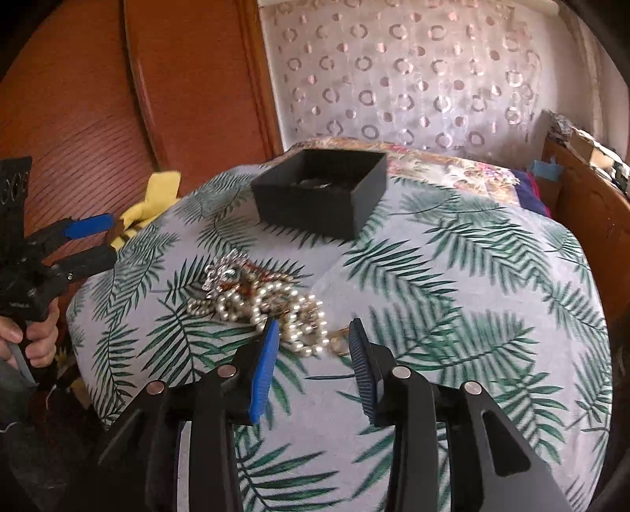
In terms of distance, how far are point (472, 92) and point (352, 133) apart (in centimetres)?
115.6

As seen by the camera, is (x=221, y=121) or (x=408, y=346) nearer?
(x=408, y=346)

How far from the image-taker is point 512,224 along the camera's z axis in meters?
0.232

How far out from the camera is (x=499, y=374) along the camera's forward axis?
12.1 cm

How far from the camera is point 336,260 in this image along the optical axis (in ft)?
0.752

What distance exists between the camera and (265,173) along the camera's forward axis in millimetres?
277

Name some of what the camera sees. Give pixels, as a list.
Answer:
- small gold ring (338,344)

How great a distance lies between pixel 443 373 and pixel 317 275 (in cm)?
13.4

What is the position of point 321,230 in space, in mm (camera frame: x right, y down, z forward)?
(8, -37, 255)

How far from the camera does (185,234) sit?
313 millimetres

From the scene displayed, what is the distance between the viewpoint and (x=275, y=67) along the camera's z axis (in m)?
1.705

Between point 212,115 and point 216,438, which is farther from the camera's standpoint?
point 212,115

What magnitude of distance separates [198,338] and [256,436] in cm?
9.8

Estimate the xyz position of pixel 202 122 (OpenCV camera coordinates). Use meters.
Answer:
(-0.511, -0.652, 0.881)

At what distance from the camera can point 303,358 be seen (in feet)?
0.529

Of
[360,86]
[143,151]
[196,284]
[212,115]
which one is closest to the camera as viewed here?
[196,284]

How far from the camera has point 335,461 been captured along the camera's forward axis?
106mm

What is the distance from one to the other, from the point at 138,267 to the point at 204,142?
913 millimetres
